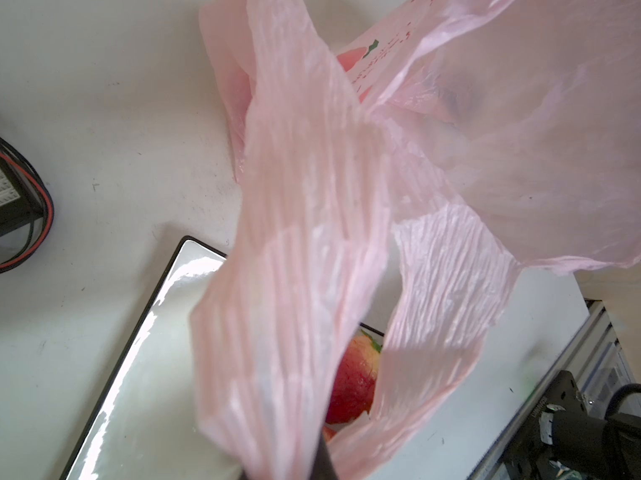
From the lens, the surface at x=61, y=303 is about 0.174 m away.
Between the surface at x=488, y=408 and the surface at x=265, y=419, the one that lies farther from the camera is the surface at x=488, y=408.
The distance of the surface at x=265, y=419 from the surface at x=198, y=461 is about 0.192 m.
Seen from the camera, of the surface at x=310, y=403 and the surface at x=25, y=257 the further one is the surface at x=25, y=257.
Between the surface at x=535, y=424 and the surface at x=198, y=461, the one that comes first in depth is the surface at x=198, y=461.
